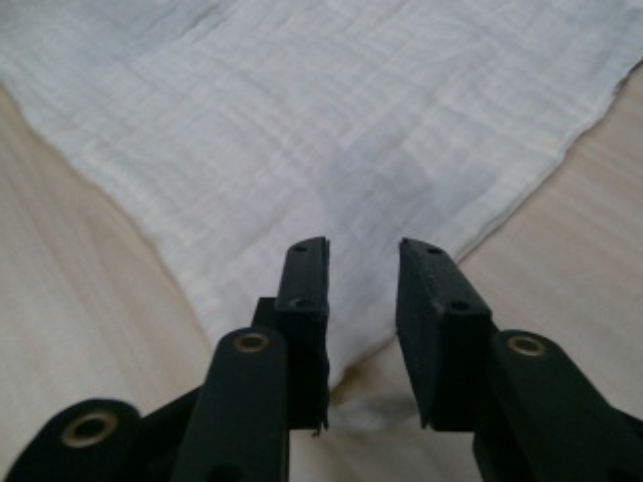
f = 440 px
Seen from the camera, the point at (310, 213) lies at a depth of 16.1 cm.
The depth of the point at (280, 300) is 7.7 cm.
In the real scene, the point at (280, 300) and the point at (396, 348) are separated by 7.0 cm, point to point.
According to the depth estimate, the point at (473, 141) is 17.1 cm from the camera.
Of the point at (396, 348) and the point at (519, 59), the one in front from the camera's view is the point at (396, 348).
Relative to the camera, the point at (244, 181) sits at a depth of 17.0 cm.
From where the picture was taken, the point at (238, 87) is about 19.5 cm away.
